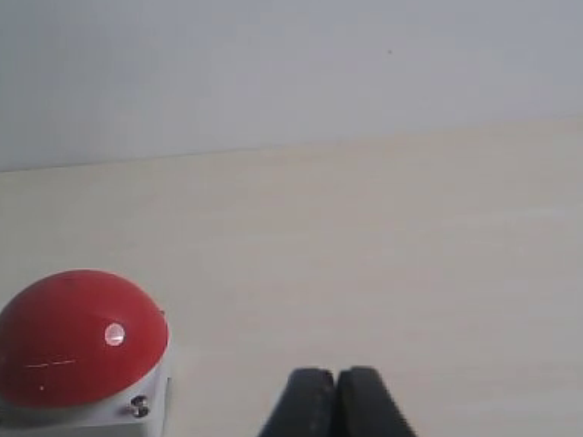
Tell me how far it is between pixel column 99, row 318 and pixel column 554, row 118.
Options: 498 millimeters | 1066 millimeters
498 millimeters
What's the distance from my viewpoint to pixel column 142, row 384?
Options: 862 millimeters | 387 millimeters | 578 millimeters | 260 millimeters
387 millimeters
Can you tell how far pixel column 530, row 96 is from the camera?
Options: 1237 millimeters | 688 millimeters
688 millimeters
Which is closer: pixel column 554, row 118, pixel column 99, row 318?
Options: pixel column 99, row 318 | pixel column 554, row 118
pixel column 99, row 318
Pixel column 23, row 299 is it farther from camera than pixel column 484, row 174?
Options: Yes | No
No
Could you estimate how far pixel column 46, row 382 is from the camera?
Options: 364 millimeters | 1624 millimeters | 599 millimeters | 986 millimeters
364 millimeters
